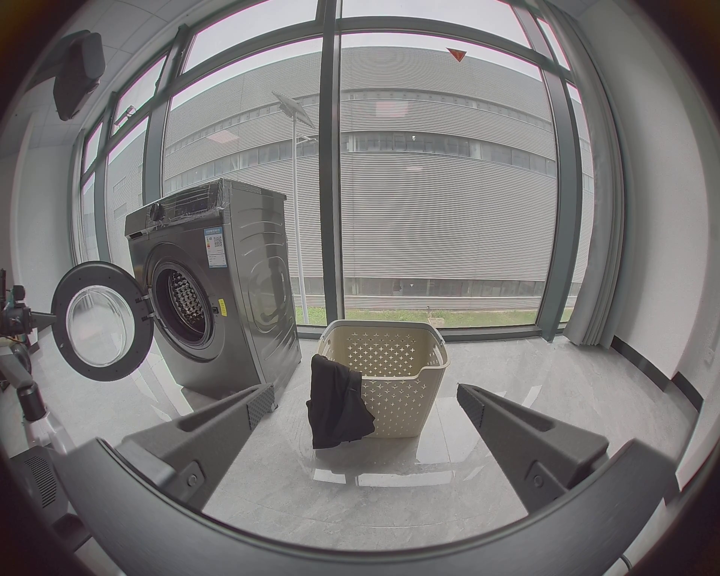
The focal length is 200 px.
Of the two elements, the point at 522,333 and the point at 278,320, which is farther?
the point at 522,333

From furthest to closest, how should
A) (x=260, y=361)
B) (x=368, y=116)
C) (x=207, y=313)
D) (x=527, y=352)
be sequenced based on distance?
(x=527, y=352) → (x=368, y=116) → (x=260, y=361) → (x=207, y=313)

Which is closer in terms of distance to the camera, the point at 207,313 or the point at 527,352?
the point at 207,313

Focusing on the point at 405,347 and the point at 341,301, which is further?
the point at 341,301

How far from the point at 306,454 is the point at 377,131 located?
144.6cm

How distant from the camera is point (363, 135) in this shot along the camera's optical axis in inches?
33.99

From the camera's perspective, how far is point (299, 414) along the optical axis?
676 millimetres

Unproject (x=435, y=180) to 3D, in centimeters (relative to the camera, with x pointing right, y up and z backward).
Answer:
(40.2, 57.1, -92.1)

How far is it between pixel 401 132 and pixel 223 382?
1.423 metres

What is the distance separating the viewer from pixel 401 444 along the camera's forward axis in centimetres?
55.2

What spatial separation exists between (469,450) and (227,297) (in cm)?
92.2

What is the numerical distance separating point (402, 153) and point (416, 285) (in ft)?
2.430

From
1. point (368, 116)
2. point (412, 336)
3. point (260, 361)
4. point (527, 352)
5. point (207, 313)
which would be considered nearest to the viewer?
point (207, 313)

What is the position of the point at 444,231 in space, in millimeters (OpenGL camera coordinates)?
(470, 312, -1006)

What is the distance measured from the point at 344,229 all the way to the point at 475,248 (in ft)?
2.505

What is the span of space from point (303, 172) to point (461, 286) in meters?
1.126

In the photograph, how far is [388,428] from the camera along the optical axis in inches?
21.78

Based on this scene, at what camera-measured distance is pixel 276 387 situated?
0.708m

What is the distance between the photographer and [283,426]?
616 mm

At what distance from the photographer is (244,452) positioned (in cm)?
48.6

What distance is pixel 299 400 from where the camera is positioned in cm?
74.7

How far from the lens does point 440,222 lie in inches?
39.02

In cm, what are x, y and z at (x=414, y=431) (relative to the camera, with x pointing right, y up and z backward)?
(18.5, -48.7, -55.5)
